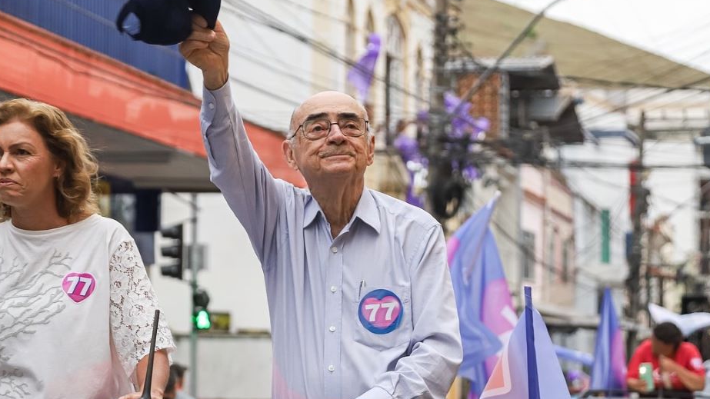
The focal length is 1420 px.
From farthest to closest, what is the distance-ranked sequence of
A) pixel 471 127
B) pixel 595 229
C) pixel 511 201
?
pixel 595 229 > pixel 511 201 > pixel 471 127

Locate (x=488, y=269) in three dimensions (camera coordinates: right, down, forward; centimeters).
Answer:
(100, 52, 1065)

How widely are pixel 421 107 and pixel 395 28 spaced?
190 centimetres

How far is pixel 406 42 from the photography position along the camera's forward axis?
31952 millimetres

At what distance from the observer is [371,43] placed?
24.6 m

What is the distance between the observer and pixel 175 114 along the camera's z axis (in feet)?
49.3

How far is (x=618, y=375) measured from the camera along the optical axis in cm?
1354

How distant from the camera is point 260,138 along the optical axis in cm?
1633

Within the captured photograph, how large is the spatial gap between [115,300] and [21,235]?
340mm

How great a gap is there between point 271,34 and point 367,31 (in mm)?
2297

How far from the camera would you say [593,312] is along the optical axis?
58.4 metres

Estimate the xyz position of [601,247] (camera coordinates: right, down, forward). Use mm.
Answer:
(10339, 2035, 59914)

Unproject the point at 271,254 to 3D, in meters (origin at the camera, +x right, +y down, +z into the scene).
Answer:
(-0.26, 0.17, 4.36)

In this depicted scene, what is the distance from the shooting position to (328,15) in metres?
27.1

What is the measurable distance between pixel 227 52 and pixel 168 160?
1210cm

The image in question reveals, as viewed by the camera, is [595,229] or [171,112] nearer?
[171,112]

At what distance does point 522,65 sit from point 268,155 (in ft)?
72.3

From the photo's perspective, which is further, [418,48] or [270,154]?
[418,48]

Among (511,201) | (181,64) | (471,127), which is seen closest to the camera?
(181,64)

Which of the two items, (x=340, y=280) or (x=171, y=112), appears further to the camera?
(x=171, y=112)

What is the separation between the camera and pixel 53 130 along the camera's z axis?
4.21 metres

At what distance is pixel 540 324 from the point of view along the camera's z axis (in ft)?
15.6

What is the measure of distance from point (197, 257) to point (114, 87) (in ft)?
30.4
